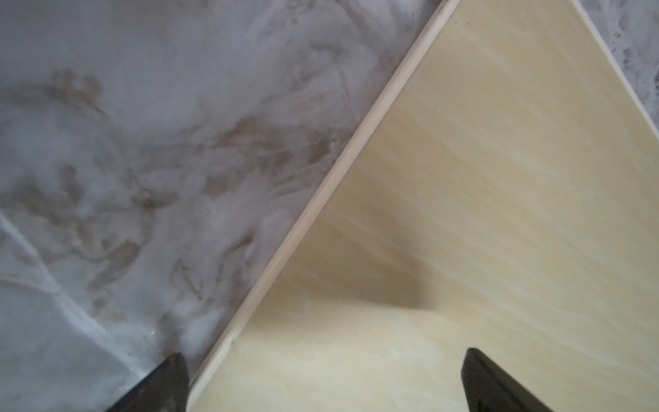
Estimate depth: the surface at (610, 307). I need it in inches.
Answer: 5.7 in.
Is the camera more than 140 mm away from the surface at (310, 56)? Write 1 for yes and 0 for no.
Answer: 0
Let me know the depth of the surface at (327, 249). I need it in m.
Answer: 0.101 m.
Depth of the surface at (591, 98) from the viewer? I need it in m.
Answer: 0.118 m.
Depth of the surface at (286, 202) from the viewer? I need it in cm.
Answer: 9.5 cm.
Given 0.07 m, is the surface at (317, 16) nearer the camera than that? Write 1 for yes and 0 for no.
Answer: 0
